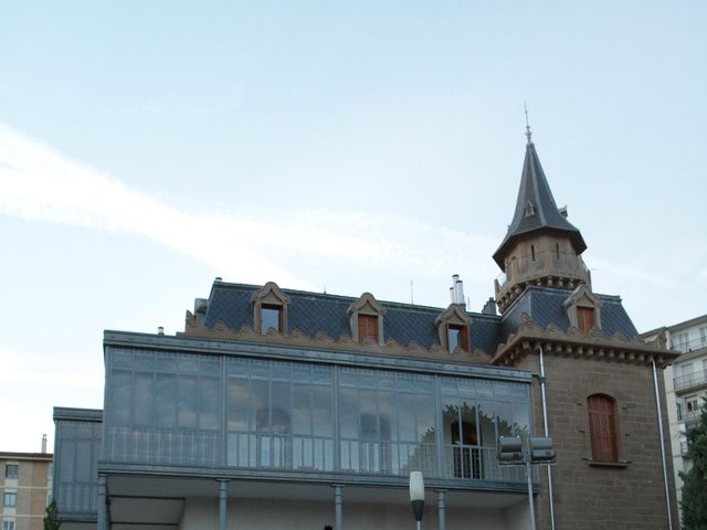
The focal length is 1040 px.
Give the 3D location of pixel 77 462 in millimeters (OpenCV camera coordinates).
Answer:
(-9326, 6672, 35031)

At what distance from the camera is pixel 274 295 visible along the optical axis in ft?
113

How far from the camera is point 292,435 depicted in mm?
29562

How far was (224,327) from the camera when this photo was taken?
3272cm

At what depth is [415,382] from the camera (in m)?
31.6

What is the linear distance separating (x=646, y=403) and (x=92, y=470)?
1880 cm

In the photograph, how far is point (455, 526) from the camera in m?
32.9

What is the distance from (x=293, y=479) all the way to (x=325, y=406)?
7.76 ft

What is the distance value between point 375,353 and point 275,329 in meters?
3.33

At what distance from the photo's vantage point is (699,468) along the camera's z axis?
31781mm

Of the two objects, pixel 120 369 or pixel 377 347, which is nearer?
pixel 120 369

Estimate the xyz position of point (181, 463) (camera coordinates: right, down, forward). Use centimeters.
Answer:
(-467, 540, 2817)

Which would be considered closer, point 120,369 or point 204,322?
point 120,369

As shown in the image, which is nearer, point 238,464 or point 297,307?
point 238,464

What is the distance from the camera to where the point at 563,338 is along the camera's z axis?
111 ft

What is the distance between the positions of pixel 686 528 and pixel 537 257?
12786 mm

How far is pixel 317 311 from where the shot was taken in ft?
116

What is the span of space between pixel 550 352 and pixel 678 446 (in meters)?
39.2

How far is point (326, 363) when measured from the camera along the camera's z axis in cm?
3059

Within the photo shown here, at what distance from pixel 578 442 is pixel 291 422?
972 cm

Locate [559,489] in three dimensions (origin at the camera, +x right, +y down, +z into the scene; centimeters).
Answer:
(640, 699, 3219)
